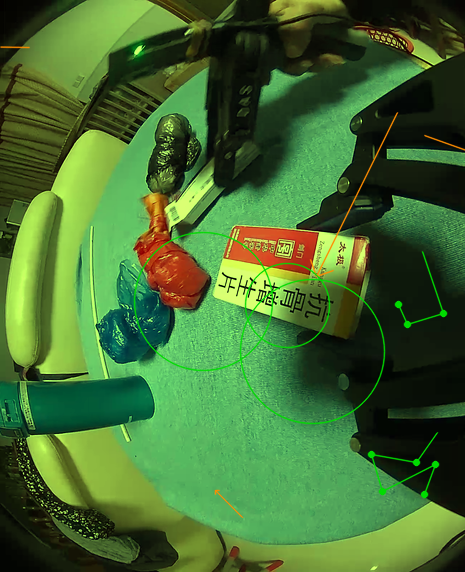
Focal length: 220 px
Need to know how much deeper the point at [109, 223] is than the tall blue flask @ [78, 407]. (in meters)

0.251

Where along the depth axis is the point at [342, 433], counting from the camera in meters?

0.116

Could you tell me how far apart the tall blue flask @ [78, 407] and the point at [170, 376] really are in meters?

0.120

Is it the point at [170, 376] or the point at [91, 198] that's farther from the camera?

point at [91, 198]

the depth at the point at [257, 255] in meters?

0.113

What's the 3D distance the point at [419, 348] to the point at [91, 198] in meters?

0.840

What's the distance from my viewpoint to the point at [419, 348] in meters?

0.099

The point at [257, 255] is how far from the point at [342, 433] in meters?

0.133

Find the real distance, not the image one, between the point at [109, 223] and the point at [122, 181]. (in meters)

0.110

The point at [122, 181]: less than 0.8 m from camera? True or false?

true

